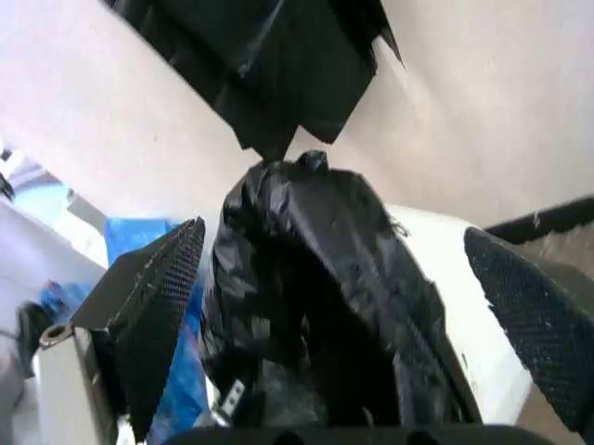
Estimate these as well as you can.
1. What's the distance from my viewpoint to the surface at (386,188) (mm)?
Roughly 519 mm from the viewpoint.
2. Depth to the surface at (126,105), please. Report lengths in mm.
Approximately 482 mm.
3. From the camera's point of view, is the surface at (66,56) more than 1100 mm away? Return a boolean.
false
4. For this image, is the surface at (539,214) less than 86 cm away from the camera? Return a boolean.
true
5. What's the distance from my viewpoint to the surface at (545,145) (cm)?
That's 42.0 cm.
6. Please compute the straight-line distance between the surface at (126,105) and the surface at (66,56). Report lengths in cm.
About 8.9 cm, straight-line.
